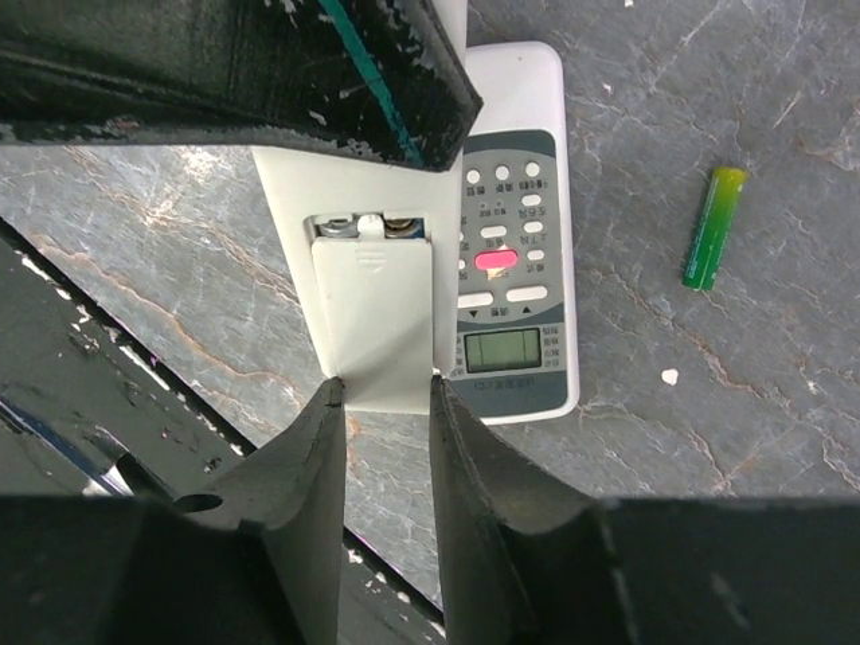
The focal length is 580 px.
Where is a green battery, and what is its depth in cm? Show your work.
Location: (712, 227)
Opposite edges: (693, 289), (731, 167)
Size in the image = √((731 − 693)² + (289 − 167)²) = 128 px
Actual size ≈ 4.3 cm
Distance from the camera = focal length × actual size ÷ size in the image = 580 × 4.3 ÷ 128 = 19.5 cm
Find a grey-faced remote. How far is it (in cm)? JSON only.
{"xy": [518, 268], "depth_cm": 20.3}
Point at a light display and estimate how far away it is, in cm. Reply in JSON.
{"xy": [503, 351], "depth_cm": 21.3}
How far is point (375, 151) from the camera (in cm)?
8.6
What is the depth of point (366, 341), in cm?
13.3
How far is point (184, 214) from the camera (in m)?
0.222
